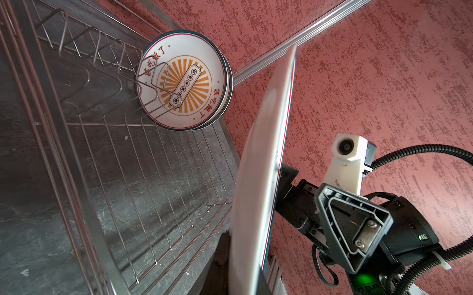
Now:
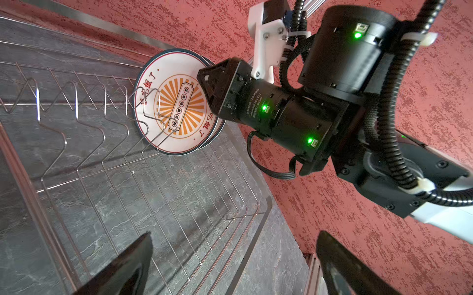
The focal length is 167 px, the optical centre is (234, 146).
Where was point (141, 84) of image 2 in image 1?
[149, 55]
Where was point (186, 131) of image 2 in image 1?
[187, 110]
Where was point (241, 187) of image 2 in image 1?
[222, 180]
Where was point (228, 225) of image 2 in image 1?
[208, 210]
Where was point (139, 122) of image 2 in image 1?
[139, 91]
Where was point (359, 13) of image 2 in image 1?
moved
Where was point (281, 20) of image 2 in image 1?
moved
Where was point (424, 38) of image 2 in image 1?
moved
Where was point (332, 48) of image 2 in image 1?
moved
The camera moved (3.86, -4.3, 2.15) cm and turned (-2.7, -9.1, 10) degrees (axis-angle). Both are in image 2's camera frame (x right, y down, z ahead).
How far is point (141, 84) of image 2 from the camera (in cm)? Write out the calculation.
Same point in image 1: (149, 55)
Lens distortion: small, but non-square pixels can throw off triangulation
Depth ≈ 32.0 cm
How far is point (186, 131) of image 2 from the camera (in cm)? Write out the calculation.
Same point in image 1: (187, 110)
Lens distortion: small
Without the rotation = (187, 110) rotated by (2.7, 9.1, -10) degrees = (208, 109)
Parallax in x = 208 − 186 = 22 px
Pixels from centre = 208 − 234 = -26 px
Depth = (focal length × move right − pixels from centre × move ahead) / parallax = (167 × 3.86 − (-26) × 2.15) / 22 = (644.62 − (-55.9)) / 22 = 700.52 / 22 = 31.8 cm
